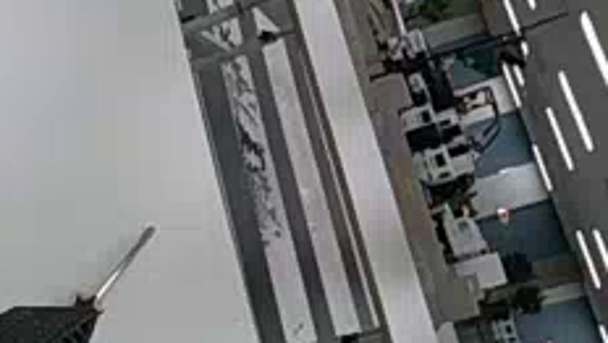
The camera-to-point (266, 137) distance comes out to 3.14 m.
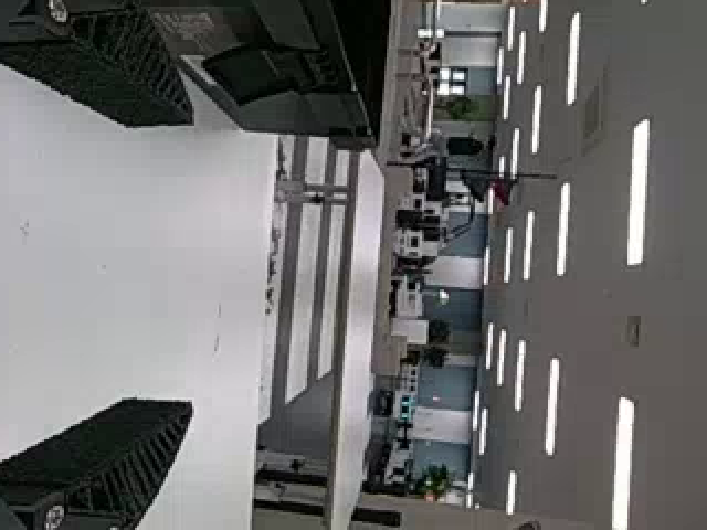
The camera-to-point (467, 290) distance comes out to 13.94 m.
